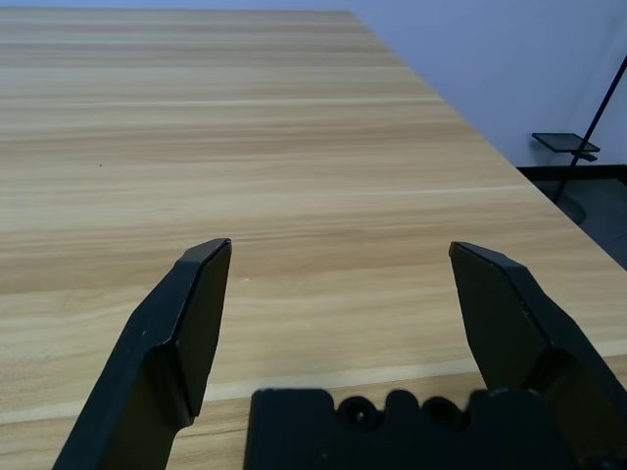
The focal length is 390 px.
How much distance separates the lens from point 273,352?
19.9 cm

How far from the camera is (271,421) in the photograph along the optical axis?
59mm

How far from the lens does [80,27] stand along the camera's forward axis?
26.43 inches

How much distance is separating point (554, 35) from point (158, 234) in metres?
1.406

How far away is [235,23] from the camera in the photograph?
2.381 ft

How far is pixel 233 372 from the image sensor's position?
191 millimetres

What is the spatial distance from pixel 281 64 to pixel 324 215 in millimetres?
367

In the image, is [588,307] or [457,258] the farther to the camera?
[588,307]

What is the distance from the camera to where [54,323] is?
21.6 cm

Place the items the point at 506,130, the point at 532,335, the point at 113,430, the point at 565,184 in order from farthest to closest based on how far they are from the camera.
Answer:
1. the point at 565,184
2. the point at 506,130
3. the point at 532,335
4. the point at 113,430

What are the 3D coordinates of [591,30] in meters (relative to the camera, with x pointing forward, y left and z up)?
(1.202, -0.886, 0.639)

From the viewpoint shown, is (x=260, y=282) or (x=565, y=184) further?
(x=565, y=184)

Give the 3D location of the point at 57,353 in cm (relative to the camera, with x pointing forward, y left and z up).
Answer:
(19.9, 13.0, -6.2)

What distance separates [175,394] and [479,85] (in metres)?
1.394

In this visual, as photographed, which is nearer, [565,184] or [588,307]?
[588,307]

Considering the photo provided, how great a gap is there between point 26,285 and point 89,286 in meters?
0.042

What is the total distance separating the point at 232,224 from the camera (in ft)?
0.938

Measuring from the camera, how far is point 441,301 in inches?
9.40

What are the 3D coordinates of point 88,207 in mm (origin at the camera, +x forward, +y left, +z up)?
(310, 177, 22)

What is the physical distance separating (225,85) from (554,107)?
4.316ft

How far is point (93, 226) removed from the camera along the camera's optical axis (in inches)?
11.34

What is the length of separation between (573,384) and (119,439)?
0.084 meters

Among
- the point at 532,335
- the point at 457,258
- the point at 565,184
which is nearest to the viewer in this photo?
the point at 532,335
